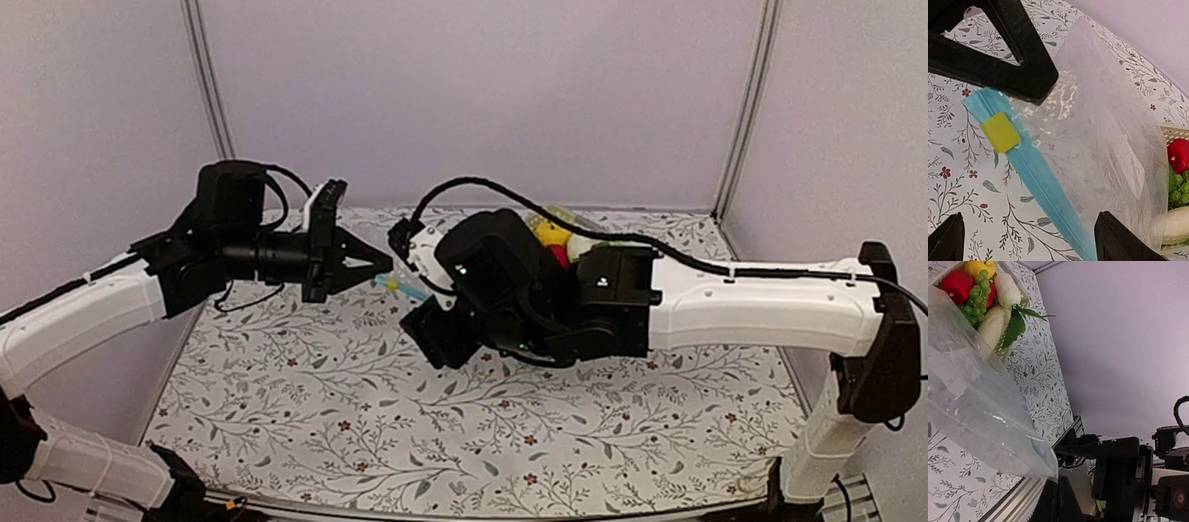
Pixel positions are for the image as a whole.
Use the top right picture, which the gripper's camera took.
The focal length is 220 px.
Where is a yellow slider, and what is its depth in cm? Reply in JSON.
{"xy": [1000, 132], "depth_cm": 8.4}
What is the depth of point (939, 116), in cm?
38.4
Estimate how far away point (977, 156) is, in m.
0.352
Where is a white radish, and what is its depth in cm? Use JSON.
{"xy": [1184, 224], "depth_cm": 24.9}
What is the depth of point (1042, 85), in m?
0.089
